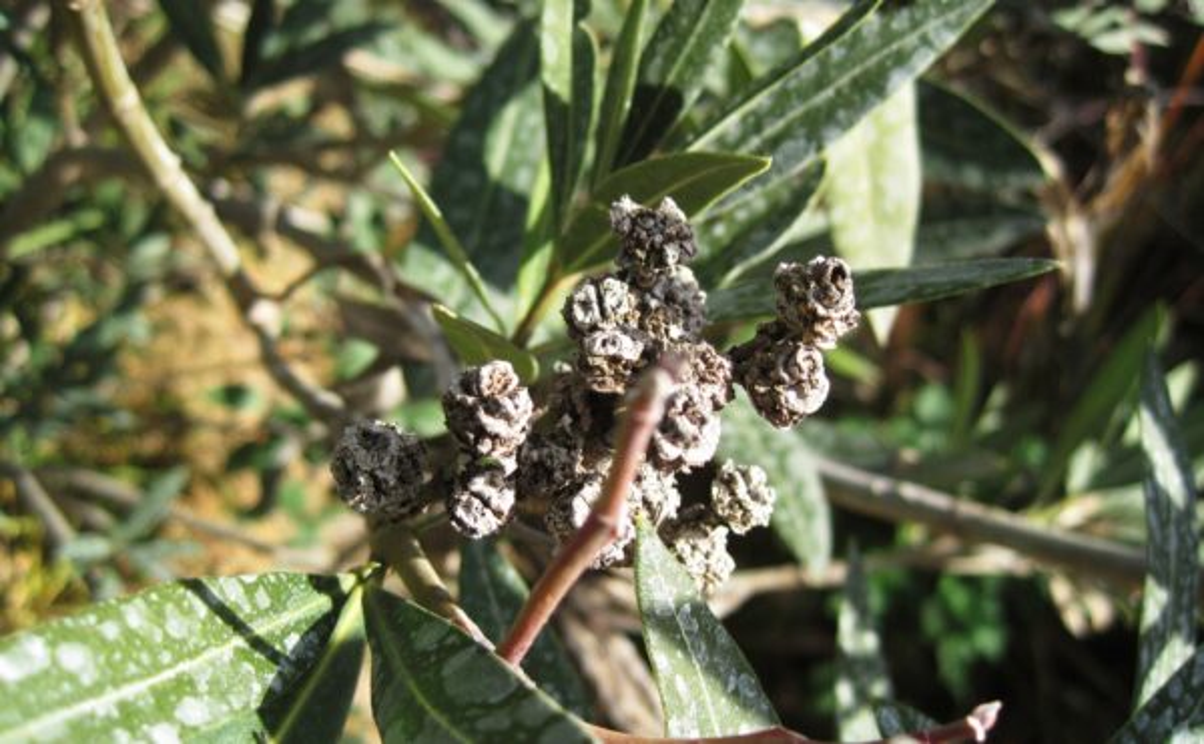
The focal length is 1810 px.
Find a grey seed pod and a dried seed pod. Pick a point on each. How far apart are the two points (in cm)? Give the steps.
Grey seed pod: pixel (488, 410), depth: about 22.9 cm
Dried seed pod: pixel (380, 470), depth: about 23.5 cm
Difference across the image: about 1.6 cm
Depth difference = 23.5 - 22.9 = 0.6 cm
Total distance = sqrt(difference across the image^2 + depth difference^2) = sqrt(1.6^2 + 0.6^2) = 1.7 cm
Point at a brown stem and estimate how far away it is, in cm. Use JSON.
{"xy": [598, 518], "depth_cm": 19.4}
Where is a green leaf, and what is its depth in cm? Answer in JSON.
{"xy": [1164, 542], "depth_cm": 30.4}
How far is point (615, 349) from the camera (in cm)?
22.5
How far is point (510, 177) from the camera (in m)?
0.354
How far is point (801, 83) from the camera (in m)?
0.275
